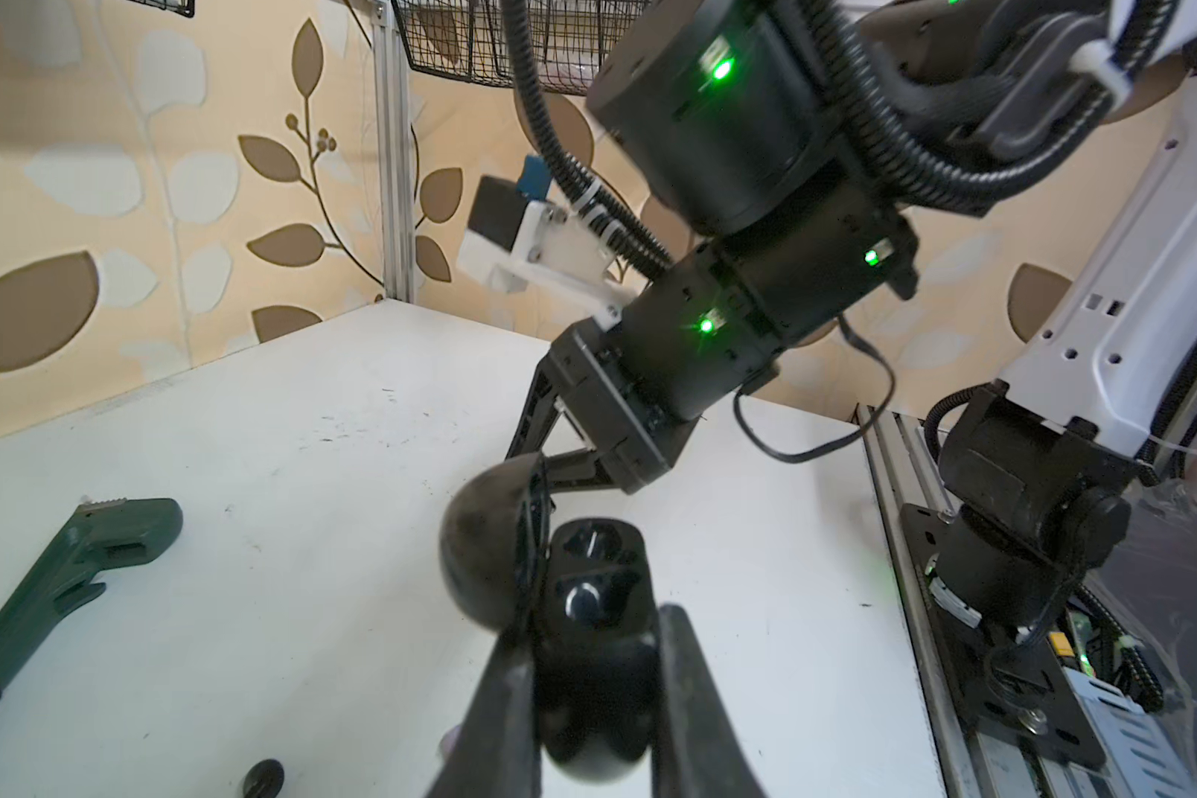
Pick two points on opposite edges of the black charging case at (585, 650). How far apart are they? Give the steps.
Physical size ≈ 2.0 cm
Edge pixels: (535, 650), (658, 650)
Size in the image = 658 - 535 = 123 px
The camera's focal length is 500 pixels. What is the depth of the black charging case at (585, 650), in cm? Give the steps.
Distance = focal length × physical size / size in the image = 500 × 2.0 / 123 = 8.1 cm
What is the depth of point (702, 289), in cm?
19.3
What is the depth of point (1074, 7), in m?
0.158
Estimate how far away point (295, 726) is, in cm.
24.9
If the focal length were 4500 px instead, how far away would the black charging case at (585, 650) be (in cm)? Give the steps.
Distance = focal length × physical size / size in the image = 4500 × 2.0 / 123 = 73.2 cm
